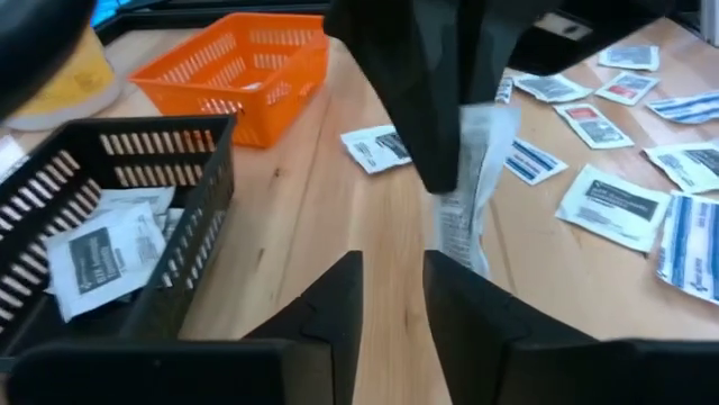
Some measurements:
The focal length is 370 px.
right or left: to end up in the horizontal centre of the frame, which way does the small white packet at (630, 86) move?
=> left
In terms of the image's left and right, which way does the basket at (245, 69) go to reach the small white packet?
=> right
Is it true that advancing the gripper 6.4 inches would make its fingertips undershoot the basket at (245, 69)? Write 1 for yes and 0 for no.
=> 1
